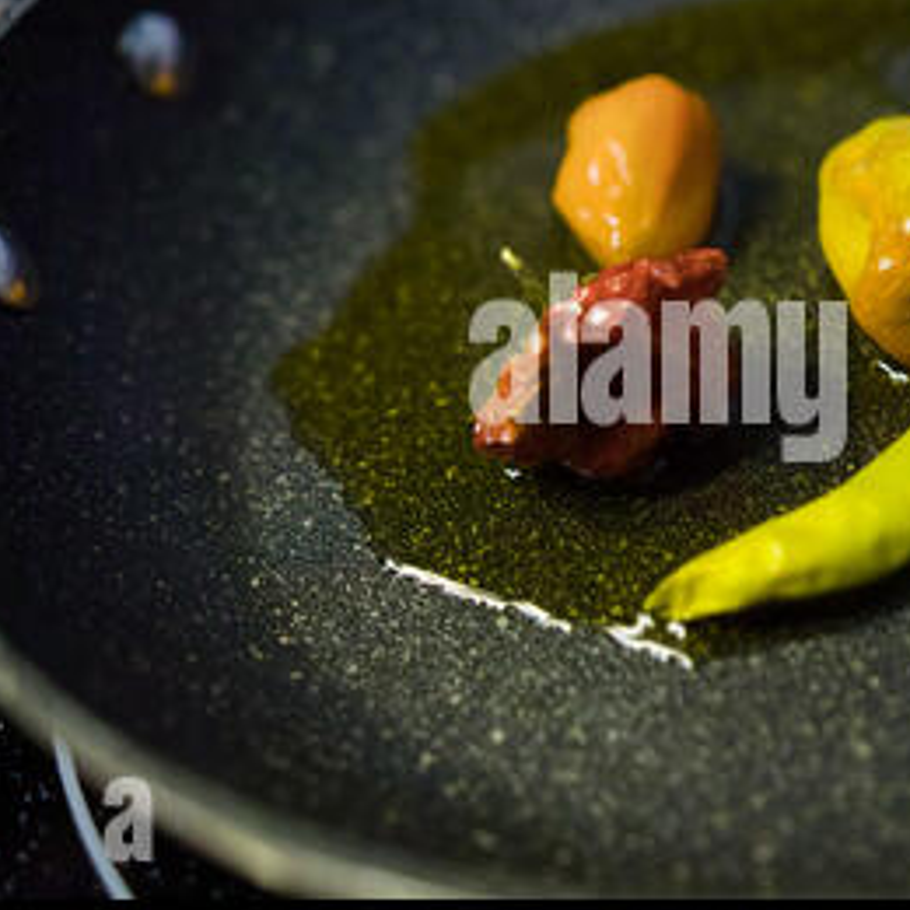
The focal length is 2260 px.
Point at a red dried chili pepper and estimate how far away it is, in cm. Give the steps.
Position in the image: (572, 323)
Opposite edges: (512, 463), (701, 250)
Apparent size = sqrt((701 - 512)^2 + (463 - 250)^2) = 285 px
Physical size: about 4.4 cm
Distance from the camera = focal length * physical size / apparent size = 2260 * 4.4 / 285 = 34.9 cm
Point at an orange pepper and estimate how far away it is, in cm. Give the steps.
Position in the image: (638, 173)
Opposite edges: (610, 264), (666, 78)
Apparent size = sqrt((666 - 610)^2 + (264 - 78)^2) = 194 px
Physical size: about 3.3 cm
Distance from the camera = focal length * physical size / apparent size = 2260 * 3.3 / 194 = 38.4 cm
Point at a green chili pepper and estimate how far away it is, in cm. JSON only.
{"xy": [887, 498], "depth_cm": 33.7}
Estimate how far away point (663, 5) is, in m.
0.428
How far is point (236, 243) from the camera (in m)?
0.398
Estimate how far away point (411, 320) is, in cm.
38.1
